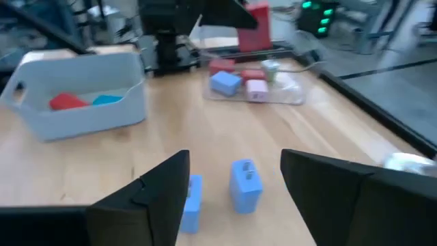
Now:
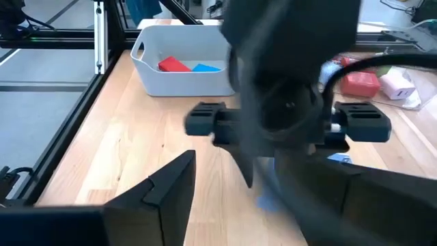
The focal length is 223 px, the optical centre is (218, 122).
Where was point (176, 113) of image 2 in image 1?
[78, 154]
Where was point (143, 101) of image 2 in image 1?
[33, 149]
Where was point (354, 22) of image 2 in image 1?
moved
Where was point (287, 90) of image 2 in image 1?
moved
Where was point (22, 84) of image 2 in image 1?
out of view
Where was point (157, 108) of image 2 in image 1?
[53, 154]
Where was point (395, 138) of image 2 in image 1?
[291, 131]
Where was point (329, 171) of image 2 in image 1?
on the gripper
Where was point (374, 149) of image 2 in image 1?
[276, 146]
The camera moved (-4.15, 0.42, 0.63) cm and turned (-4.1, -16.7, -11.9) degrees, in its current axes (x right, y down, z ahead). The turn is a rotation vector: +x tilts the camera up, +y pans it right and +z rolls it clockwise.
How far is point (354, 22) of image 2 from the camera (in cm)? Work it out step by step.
Same point in image 1: it moved, so can't triangulate
Estimated depth ≈ 10.0 cm
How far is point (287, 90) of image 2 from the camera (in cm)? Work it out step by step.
Same point in image 1: it moved, so can't triangulate
Estimated depth ≈ 13.1 cm
